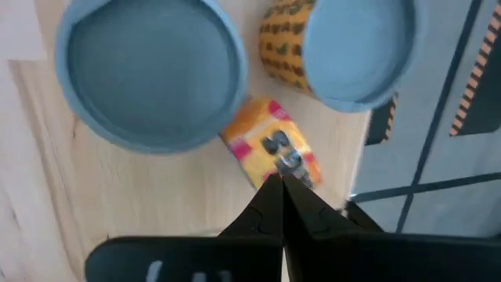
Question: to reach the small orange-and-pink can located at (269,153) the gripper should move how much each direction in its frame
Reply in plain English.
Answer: That's 0.003 metres left, 0.009 metres up and 0.013 metres forward.

